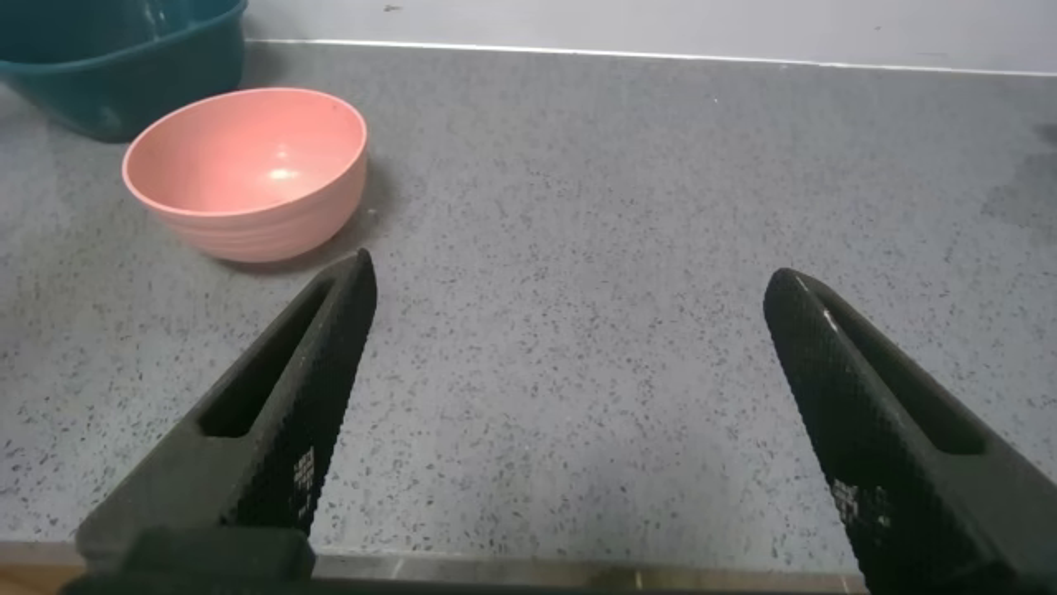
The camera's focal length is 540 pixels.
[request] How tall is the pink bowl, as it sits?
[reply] 2.7 inches.
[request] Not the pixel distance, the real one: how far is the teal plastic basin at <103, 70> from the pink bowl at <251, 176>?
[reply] 5.9 inches.
